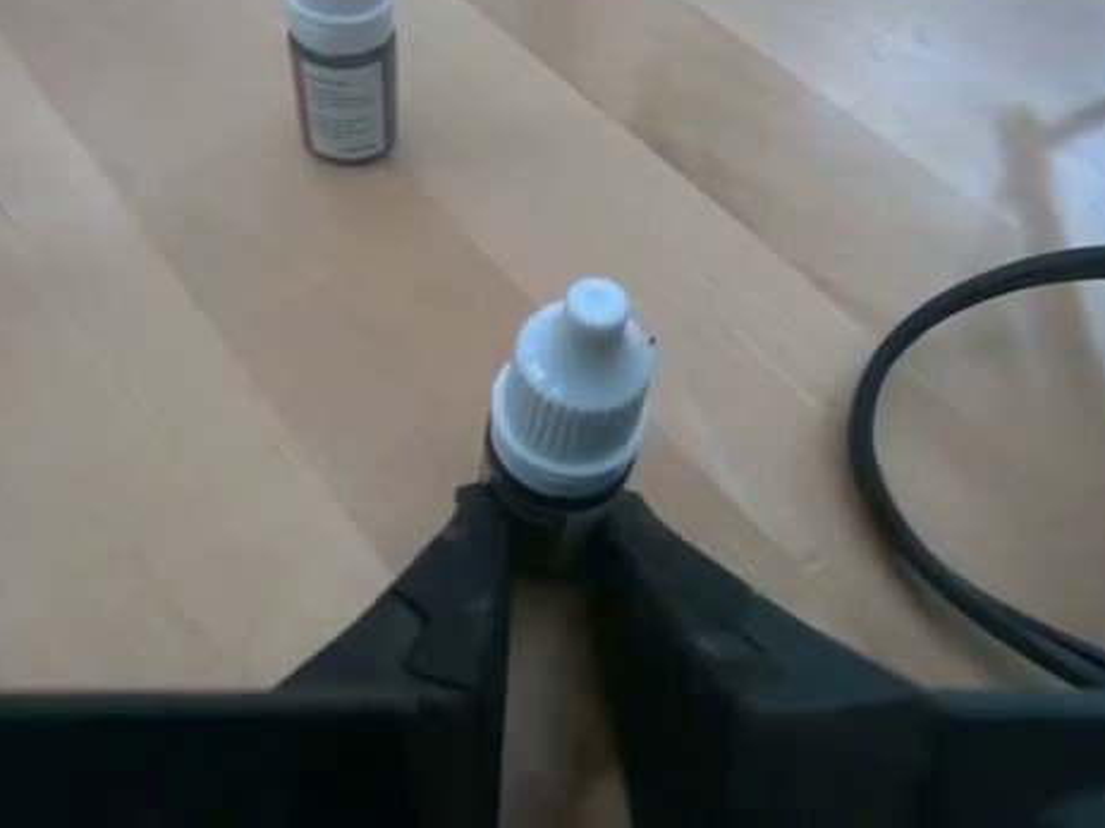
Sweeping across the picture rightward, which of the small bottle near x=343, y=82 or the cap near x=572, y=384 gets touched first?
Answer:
The small bottle.
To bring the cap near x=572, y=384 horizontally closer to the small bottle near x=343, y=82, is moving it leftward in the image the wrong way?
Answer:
No.
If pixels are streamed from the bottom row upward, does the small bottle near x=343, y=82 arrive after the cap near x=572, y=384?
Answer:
Yes.
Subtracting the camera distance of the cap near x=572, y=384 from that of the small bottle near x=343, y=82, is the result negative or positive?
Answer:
Positive.
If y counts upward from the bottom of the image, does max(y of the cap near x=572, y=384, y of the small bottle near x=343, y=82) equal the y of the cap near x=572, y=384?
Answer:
No.
